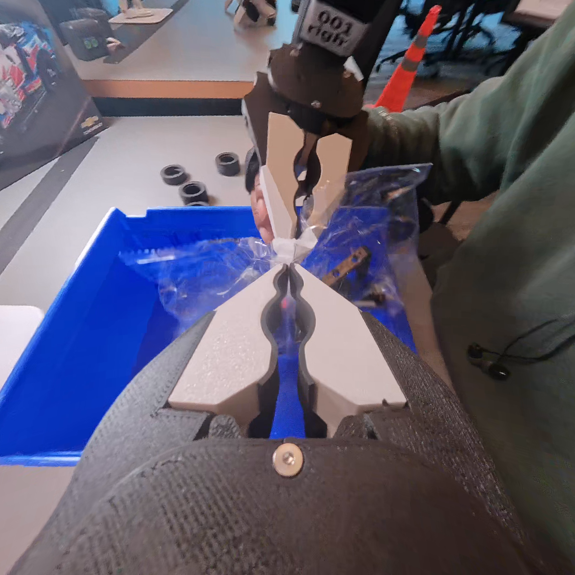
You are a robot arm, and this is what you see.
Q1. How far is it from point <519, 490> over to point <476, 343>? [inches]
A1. Around 4.6 inches.

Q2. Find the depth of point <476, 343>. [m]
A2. Around 0.245 meters.

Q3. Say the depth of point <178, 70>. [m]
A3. Around 0.581 meters.

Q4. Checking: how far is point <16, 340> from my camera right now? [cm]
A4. Around 27.5 centimeters.

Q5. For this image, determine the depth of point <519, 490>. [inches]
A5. Around 7.8 inches.

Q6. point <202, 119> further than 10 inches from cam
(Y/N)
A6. Y.

